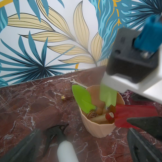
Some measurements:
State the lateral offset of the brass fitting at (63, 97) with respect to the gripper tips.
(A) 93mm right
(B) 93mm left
B
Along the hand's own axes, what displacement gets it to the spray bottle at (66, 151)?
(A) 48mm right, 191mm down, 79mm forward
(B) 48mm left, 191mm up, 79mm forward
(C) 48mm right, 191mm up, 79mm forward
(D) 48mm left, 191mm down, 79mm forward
D
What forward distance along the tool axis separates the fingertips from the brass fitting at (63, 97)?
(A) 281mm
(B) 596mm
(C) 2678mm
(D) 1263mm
A
